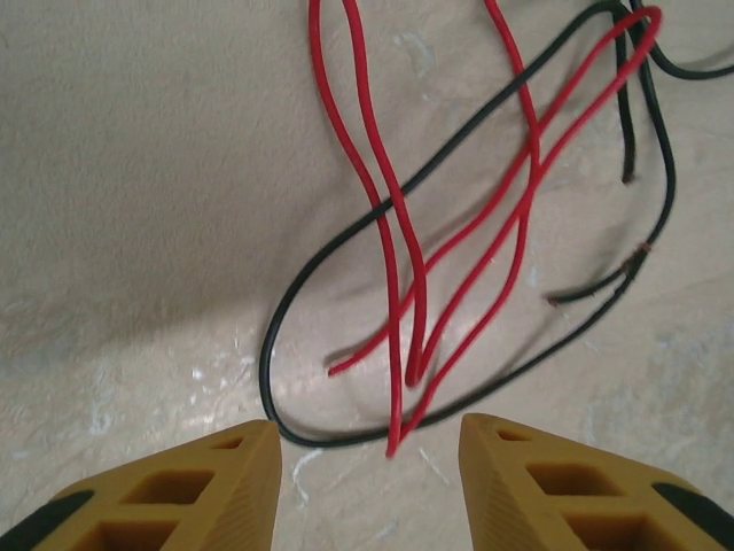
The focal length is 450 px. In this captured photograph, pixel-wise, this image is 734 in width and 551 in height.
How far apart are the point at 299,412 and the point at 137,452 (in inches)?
1.98

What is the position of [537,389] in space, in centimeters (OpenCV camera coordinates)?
(7.0, 4.7, 17.8)

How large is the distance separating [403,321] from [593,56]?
113mm

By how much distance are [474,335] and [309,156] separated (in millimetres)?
85

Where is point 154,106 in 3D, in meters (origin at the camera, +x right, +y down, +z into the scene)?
(-0.055, -0.044, 0.117)

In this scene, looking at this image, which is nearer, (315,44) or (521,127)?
(315,44)

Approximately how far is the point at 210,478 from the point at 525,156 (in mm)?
137

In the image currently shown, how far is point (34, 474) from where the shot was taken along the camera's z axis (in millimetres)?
127

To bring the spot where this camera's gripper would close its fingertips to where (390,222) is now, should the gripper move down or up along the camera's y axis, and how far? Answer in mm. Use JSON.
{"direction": "up", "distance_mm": 50}

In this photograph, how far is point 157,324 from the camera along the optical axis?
129 mm

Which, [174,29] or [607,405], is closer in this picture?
[174,29]

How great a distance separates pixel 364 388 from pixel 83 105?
117 millimetres

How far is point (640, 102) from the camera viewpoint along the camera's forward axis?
0.166 meters

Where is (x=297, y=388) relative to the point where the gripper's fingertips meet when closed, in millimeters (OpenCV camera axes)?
(-22, 4, 52)

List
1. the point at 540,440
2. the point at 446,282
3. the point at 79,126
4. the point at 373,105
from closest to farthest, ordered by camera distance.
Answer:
the point at 540,440
the point at 79,126
the point at 373,105
the point at 446,282

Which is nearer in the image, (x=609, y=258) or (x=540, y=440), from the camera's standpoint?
(x=540, y=440)

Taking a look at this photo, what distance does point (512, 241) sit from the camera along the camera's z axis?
0.526 ft

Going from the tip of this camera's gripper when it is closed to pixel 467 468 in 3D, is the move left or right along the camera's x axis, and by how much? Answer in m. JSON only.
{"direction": "right", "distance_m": 0.019}

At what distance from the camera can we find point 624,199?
0.172 m

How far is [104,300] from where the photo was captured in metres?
0.123

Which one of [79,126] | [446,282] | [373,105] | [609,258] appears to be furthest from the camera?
[609,258]

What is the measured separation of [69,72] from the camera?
11.0cm

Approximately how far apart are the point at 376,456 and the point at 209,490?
0.106 metres

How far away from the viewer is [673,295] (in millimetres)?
191

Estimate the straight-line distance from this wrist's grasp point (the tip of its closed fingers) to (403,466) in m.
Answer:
0.082

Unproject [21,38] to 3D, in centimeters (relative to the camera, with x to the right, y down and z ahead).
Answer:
(-8.2, -5.6, 10.6)

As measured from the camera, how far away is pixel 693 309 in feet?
0.646
